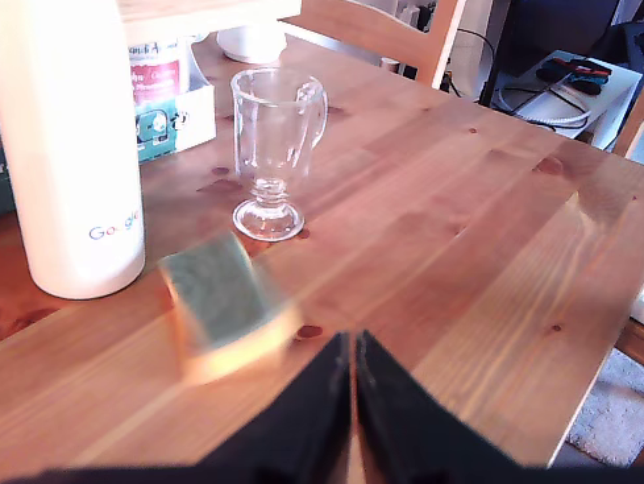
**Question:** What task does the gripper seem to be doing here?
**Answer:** It seems to be reaching toward or handling a sponge-like block at a wooden table.

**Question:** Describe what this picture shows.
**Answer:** A wooden table holds a white bottle, a clear glass mug and a blurry green and orange block, with a dark gripper at the bottom edge and a chair in the background.

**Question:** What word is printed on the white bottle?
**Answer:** Google

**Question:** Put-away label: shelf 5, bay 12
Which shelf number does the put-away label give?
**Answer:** Shelf 5

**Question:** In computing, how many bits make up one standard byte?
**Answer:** Eight bits

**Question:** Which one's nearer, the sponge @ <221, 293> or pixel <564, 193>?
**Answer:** The sponge @ <221, 293>

